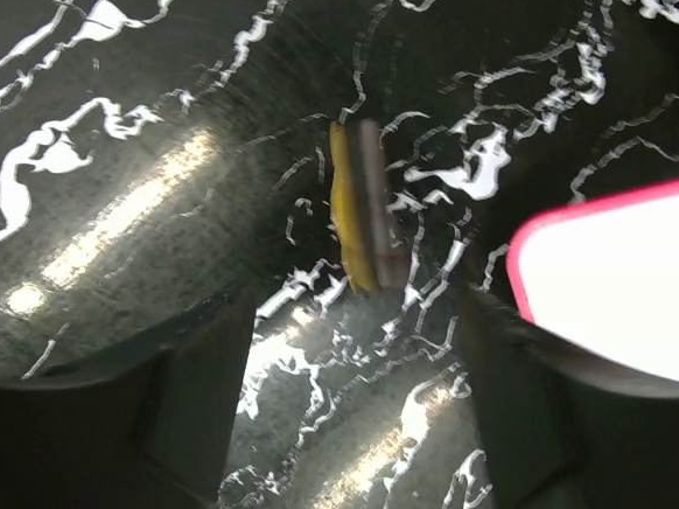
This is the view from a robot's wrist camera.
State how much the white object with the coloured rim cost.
I can't tell its price from the photo.
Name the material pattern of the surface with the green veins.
Marble-like, but the veins are white.
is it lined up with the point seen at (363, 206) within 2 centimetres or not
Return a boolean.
false
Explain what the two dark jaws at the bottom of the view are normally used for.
They are normally used for gripping and picking up objects.
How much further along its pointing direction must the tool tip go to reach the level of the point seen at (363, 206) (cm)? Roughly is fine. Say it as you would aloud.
eight centimetres
